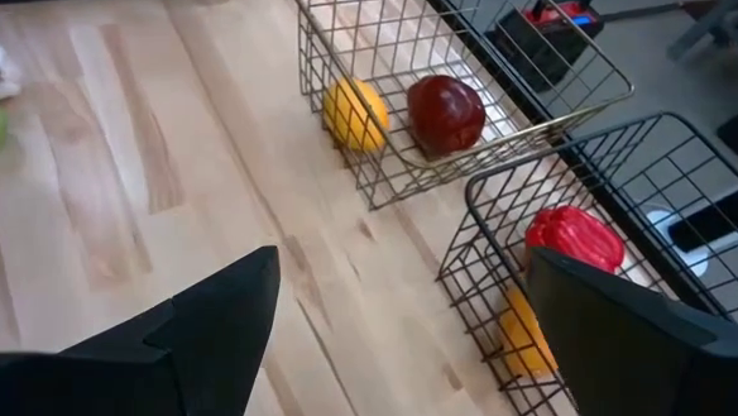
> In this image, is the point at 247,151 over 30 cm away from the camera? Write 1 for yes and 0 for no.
1
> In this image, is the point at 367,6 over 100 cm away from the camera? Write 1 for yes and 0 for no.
0
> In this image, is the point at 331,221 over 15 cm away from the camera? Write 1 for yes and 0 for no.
1
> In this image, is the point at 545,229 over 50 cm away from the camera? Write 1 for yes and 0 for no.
0
